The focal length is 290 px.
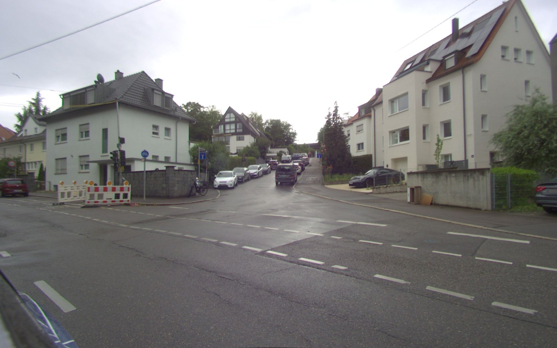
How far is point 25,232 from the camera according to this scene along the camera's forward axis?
26.5 ft

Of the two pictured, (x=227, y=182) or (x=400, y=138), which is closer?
(x=227, y=182)

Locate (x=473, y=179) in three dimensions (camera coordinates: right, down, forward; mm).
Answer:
(7640, 250, 11072)

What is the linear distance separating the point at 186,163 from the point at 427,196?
24.5 m

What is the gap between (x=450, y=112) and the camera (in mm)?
23563

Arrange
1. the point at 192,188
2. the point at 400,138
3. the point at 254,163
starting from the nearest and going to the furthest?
the point at 192,188
the point at 400,138
the point at 254,163

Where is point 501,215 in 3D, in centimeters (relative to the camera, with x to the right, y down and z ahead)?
(726, 131, 925)

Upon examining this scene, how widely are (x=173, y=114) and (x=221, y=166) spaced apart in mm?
7112

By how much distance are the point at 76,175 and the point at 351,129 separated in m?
39.5

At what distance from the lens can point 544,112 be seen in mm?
11878

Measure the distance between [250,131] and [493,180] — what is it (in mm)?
60634

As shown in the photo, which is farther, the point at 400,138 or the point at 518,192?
the point at 400,138

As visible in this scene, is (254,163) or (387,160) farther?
(254,163)

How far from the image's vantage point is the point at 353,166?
34273 mm

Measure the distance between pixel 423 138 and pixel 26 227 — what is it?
2681cm

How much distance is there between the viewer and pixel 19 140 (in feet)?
148

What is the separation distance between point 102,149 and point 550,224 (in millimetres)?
29191

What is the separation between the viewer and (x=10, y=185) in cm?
2258

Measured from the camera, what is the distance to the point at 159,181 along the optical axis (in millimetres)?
18152

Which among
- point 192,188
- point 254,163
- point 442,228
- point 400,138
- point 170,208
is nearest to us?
point 442,228

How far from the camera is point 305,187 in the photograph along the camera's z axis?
26155 mm

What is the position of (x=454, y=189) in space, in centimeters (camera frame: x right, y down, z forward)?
(743, 66, 1193)

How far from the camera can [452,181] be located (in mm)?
12013
